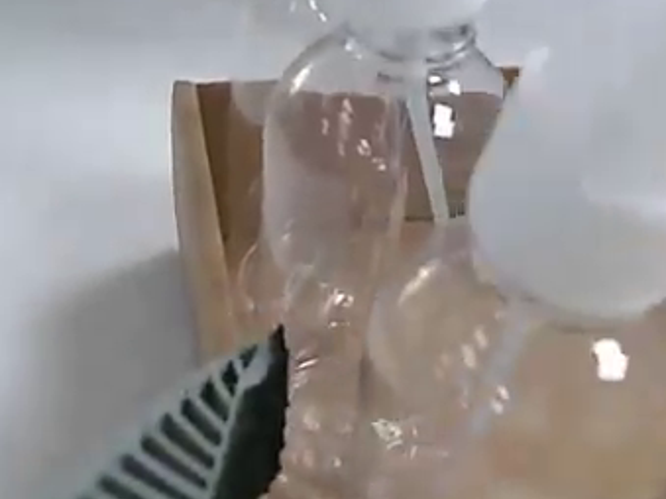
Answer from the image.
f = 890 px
Seen from the camera, of point (105, 301) and point (114, 89) the further one is point (114, 89).
Checking point (2, 368) against point (488, 93), the one with less depth is point (488, 93).
The range from the camera to point (111, 164) is 29.4 centimeters.
The depth of point (246, 421) is 10.7 centimeters.
The estimated depth of point (305, 244) from the camera is 16.5 centimeters.
